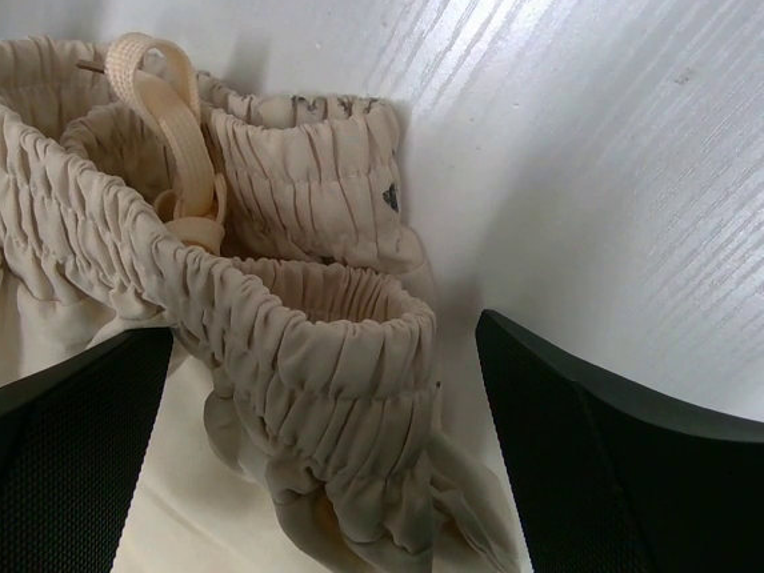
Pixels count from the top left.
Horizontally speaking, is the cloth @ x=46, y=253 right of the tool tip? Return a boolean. False
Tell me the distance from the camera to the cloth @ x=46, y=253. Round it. Approx. 13 centimeters
